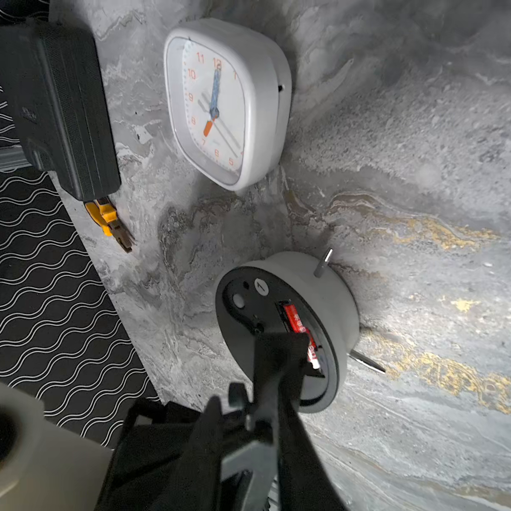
[request] pointing line of jaws within 3 cm of the battery located at <294, 317>
(Y/N)
[reply] N.
[request] Given the gripper's current pointing direction, how far ahead of the fingertips is the alarm located at <340, 310>? Answer in centimetres.
[reply] 9.7
[request] The alarm located at <340, 310>: left or right of the hand?
[reply] right
